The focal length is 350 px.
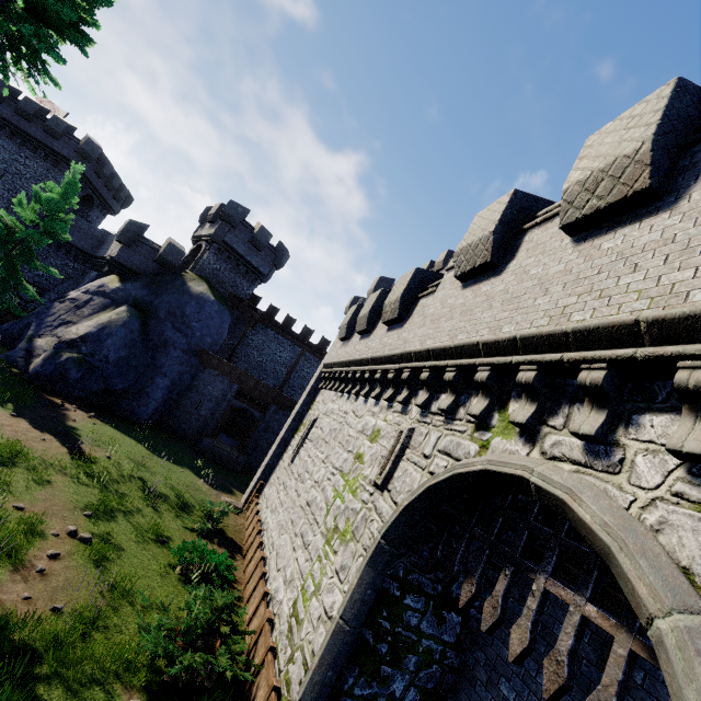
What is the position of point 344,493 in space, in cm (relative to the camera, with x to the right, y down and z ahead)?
(-16, 372, 913)

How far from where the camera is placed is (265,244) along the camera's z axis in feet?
99.7

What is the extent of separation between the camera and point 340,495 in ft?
30.5

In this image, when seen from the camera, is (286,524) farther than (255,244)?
No

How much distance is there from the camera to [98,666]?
645cm

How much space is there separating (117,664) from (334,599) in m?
4.18

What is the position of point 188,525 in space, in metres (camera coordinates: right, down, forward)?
(-6.06, 6.56, 13.16)

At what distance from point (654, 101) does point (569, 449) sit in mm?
4949

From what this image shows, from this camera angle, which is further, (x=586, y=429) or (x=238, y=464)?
(x=238, y=464)

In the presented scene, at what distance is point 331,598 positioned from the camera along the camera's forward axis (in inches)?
273

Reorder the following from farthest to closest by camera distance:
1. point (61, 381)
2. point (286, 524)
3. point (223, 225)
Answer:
point (223, 225), point (61, 381), point (286, 524)

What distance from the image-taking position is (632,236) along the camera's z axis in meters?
4.57

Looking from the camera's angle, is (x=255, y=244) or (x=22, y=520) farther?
(x=255, y=244)

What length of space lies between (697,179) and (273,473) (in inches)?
691

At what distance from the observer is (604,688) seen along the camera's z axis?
3.30m

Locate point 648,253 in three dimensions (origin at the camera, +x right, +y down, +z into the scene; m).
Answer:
(3.57, -1.16, 4.19)

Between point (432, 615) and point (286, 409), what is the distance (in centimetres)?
2058

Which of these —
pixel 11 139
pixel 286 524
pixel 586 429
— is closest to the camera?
pixel 586 429

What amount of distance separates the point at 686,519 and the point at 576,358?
1.93 m

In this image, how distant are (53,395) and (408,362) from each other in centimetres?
1934

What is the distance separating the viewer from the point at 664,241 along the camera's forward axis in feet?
13.4

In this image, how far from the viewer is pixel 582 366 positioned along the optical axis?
4273mm

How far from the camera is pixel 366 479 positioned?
332 inches
